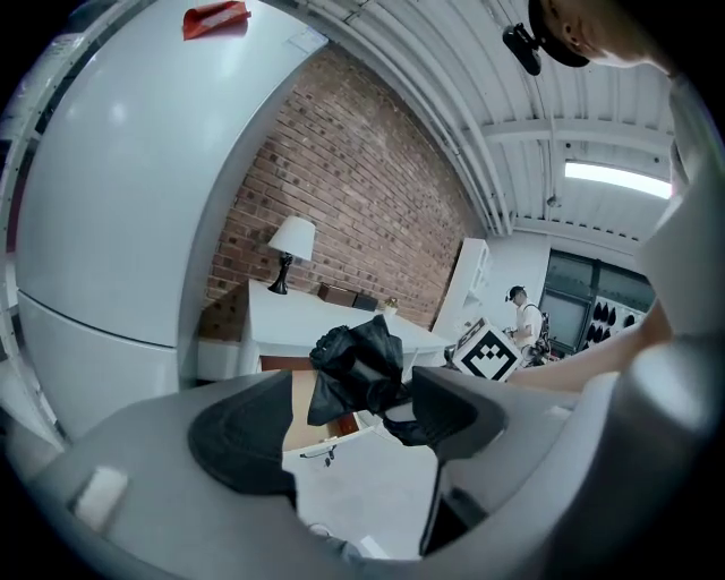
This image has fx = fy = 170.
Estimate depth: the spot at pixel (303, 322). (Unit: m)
0.6 meters
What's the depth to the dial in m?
no dial in this image
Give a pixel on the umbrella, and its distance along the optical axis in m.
(358, 368), 0.2 meters
